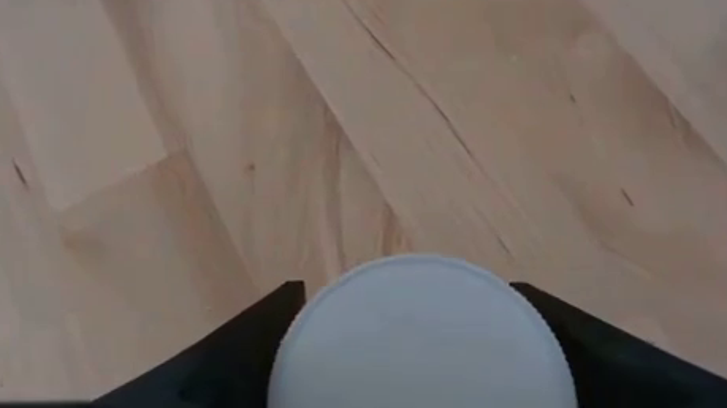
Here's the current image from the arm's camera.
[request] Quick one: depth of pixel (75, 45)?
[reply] Roughly 19.0 cm from the viewpoint.
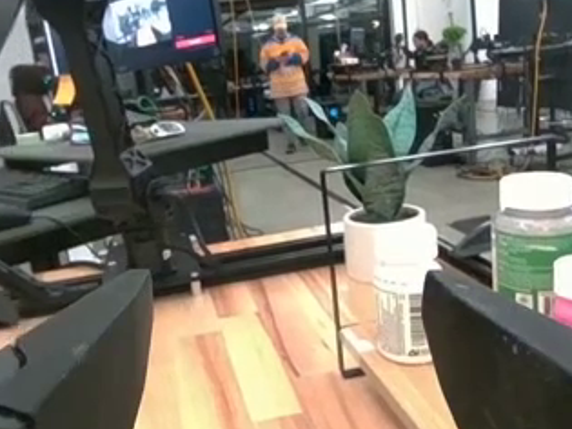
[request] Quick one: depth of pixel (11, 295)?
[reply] Roughly 72.0 cm from the viewpoint.
